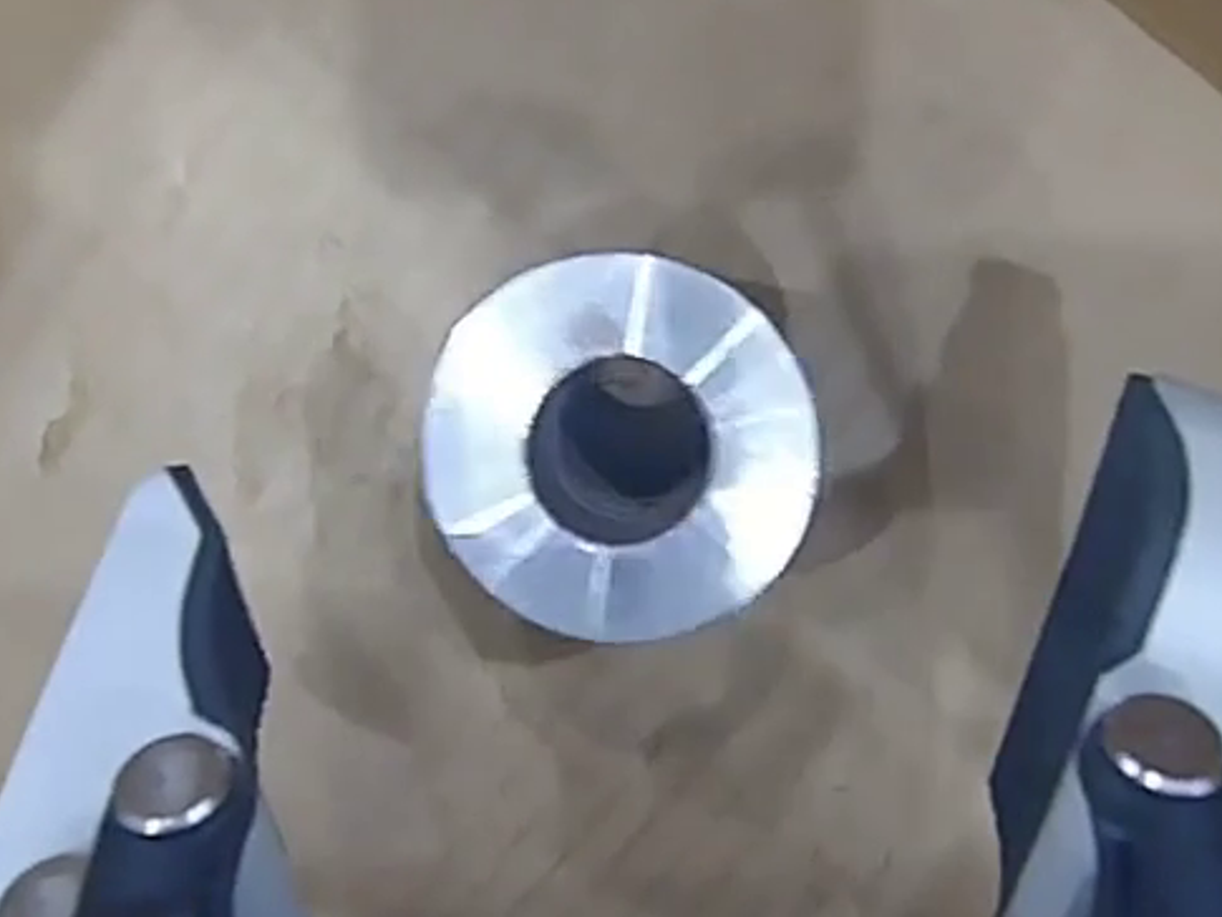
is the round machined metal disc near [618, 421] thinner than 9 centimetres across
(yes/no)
yes
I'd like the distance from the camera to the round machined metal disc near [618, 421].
125 millimetres
